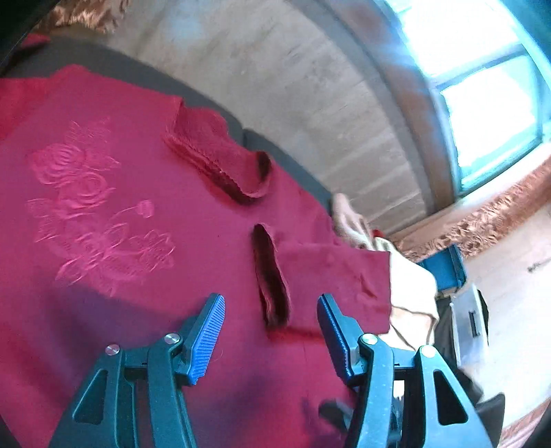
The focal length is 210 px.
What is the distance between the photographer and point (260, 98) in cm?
44.6

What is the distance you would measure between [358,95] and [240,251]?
54.1cm

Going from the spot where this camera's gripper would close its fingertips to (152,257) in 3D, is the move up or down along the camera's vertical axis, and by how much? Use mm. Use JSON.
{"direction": "up", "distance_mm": 25}

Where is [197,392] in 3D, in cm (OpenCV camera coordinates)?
(-4.5, 9.0, 9.9)

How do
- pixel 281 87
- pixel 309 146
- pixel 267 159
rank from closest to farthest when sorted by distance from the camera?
pixel 267 159, pixel 281 87, pixel 309 146

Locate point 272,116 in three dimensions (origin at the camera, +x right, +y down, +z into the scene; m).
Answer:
(0.000, -0.327, 0.495)

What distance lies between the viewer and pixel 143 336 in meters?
0.10

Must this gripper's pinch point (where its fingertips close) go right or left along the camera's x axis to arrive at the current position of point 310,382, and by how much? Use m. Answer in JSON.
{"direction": "right", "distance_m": 0.035}

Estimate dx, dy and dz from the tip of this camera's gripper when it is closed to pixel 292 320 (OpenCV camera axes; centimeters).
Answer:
(1.7, 2.9, 3.4)

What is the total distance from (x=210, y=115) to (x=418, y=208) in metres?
1.01

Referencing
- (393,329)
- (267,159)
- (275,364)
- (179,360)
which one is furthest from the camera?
(393,329)

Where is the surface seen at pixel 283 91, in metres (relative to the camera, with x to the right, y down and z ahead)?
(0.027, -0.367, 0.431)

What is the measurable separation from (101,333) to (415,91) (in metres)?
0.77

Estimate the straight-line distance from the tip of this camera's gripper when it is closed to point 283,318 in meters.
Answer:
0.04

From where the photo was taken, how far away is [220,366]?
4.78 inches

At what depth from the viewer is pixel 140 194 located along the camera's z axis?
4.86 inches

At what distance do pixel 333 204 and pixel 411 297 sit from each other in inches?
10.07

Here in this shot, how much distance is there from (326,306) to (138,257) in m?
0.11

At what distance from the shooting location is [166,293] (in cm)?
11.4

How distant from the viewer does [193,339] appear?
81mm

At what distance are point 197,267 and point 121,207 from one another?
0.07 meters

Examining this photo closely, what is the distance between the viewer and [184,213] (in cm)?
14.5

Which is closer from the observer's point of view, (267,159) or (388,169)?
(267,159)

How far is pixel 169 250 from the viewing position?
12.6 centimetres

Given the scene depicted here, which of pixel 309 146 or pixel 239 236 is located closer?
pixel 239 236

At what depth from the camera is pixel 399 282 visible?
0.36 m

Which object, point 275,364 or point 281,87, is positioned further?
point 281,87
